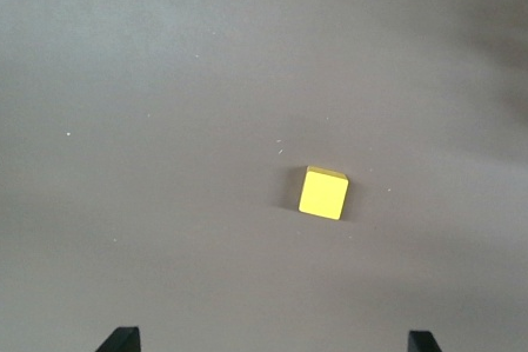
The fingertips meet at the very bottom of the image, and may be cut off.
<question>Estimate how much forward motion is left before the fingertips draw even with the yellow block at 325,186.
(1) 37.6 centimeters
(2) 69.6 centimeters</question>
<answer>1</answer>
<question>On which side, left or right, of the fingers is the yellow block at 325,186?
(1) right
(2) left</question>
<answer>1</answer>
